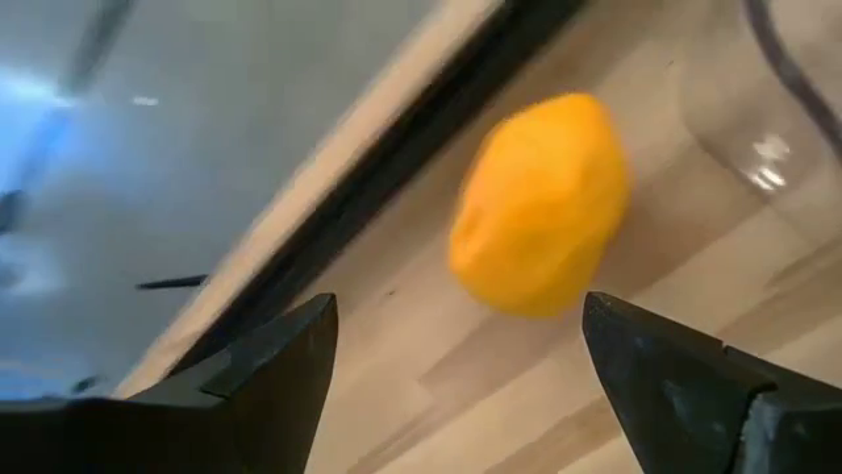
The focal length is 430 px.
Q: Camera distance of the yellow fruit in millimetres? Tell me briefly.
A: It's 125 millimetres away.
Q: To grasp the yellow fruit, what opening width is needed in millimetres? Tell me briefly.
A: Somewhere near 48 millimetres.
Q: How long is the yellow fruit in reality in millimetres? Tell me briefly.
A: close to 74 millimetres
